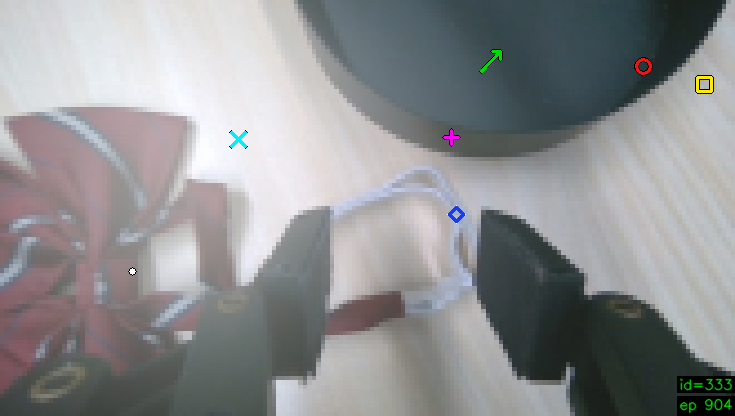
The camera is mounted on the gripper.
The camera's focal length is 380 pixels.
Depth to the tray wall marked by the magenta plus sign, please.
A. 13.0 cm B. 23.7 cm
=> A.
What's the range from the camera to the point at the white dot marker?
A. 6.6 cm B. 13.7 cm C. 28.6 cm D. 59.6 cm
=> B.
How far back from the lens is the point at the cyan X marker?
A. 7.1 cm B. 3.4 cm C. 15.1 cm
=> C.
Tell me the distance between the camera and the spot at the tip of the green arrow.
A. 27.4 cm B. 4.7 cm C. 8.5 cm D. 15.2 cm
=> D.
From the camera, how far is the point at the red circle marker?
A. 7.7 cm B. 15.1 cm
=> B.
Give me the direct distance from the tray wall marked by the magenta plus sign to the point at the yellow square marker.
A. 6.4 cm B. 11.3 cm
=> B.
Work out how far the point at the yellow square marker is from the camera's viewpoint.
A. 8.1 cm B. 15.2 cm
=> B.
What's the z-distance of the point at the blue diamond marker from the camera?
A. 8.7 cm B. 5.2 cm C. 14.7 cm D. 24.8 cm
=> C.
